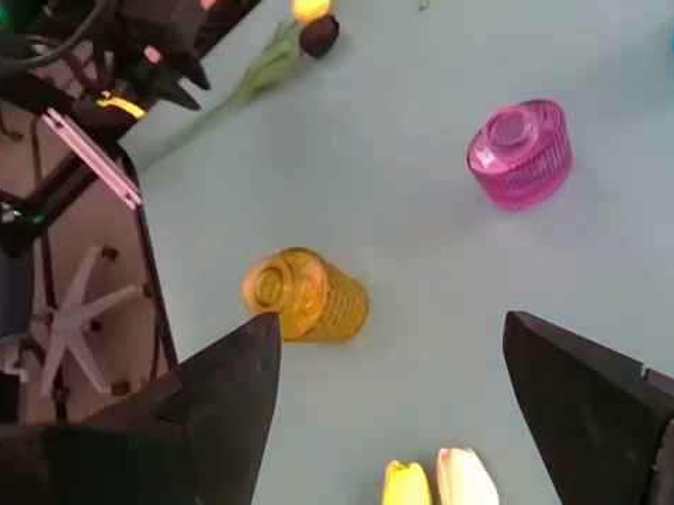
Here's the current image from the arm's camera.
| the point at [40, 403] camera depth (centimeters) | 199.3 |
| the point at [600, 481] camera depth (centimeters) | 7.0 |
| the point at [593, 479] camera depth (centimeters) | 7.2 |
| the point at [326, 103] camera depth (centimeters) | 47.8 |
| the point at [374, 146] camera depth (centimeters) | 43.2 |
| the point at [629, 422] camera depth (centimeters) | 6.3 |
